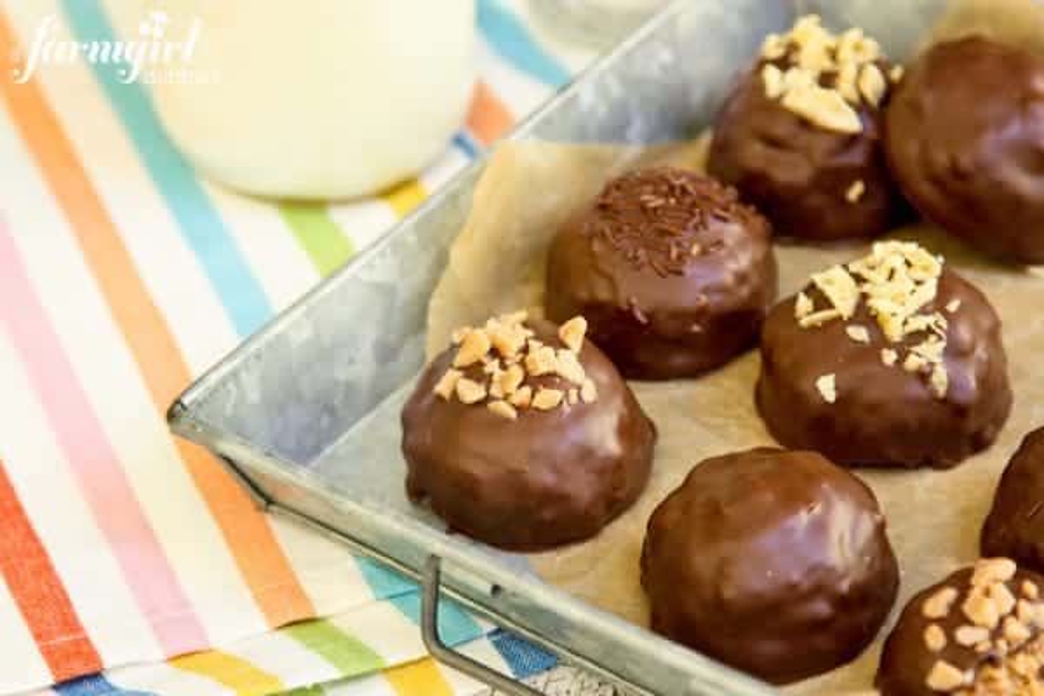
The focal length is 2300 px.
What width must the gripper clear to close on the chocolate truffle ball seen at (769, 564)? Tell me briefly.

Close to 4.4 centimetres.

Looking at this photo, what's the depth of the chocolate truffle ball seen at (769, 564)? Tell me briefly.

39.2 centimetres from the camera.

